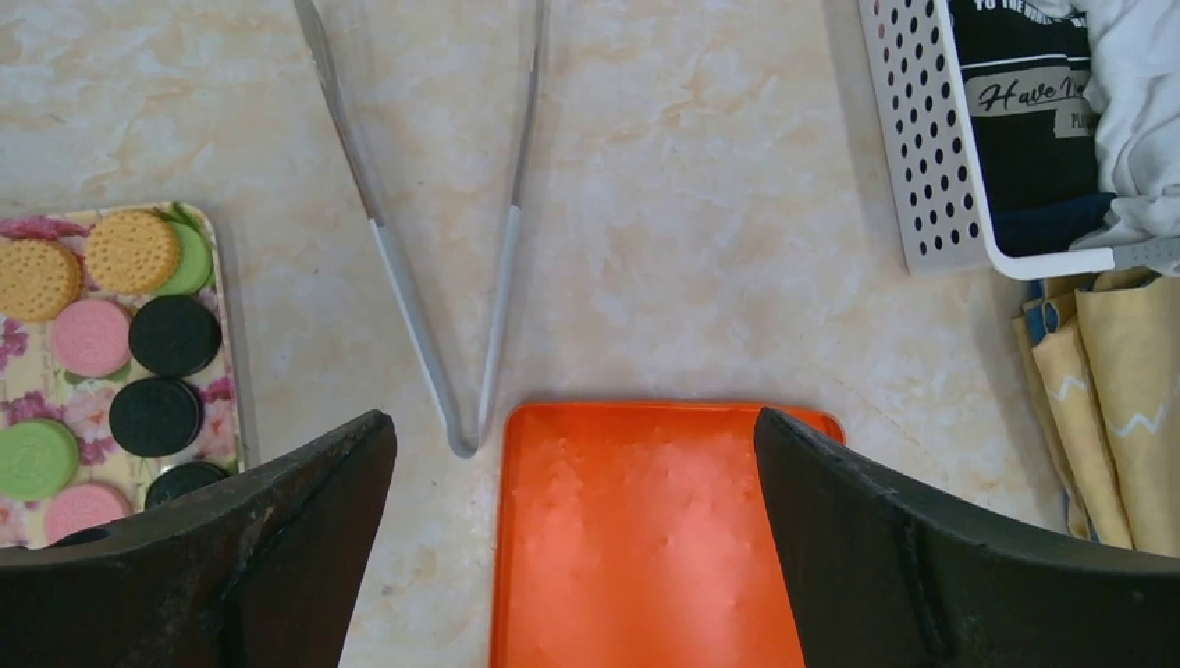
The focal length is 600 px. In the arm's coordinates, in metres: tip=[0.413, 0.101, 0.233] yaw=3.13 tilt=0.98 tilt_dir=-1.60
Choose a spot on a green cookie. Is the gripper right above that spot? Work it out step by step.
Green cookie: pixel (38, 444)
Going straight down, the gripper lands at: (570, 413)
Gap right in the picture ≈ -0.299 m
Gap up in the picture ≈ -0.019 m
Picture right, in the arm's axes = (cos(yaw), sin(yaw)) = (cos(3.13), sin(3.13)) = (-1.000, 0.012)
Picture up, in the arm's axes = (-sin(yaw), cos(yaw)) = (-0.012, -1.000)
Move = gap right × picture right + gap up × picture up = -0.299 × (-1.000, 0.012) + (-0.019) × (-0.012, -1.000) = (0.299, 0.015) m
New position = tip + move = (0.413, 0.101) + (0.299, 0.015) = (0.712, 0.116) m
Length of the move = √(0.299² + 0.015²) = 0.299 m
Lined up (within 0.02 m)? 0.299 ≥ 0.02, so no
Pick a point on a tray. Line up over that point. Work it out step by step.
Tray: pixel (636, 557)
Going straight down, the gripper lands at: (570, 413)
Gap right in the picture ≈ 0.040 m
Gap up in the picture ≈ -0.086 m
Picture right, in the arm's axes = (cos(yaw), sin(yaw)) = (cos(3.13), sin(3.13)) = (-1.000, 0.012)
Picture up, in the arm's axes = (-sin(yaw), cos(yaw)) = (-0.012, -1.000)
Move = gap right × picture right + gap up × picture up = 0.040 × (-1.000, 0.012) + (-0.086) × (-0.012, -1.000) = (-0.039, 0.086) m
New position = tip + move = (0.413, 0.101) + (-0.039, 0.086) = (0.374, 0.187) m
Length of the move = √((-0.039)² + 0.086²) = 0.094 m
Lined up already (within 0.02 m)? 0.094 ≥ 0.02, so no
